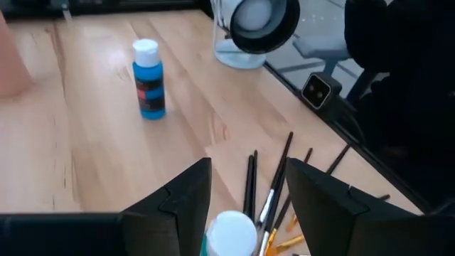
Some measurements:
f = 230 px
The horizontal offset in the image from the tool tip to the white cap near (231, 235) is 9 mm left.
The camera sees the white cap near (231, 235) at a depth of 120 mm.
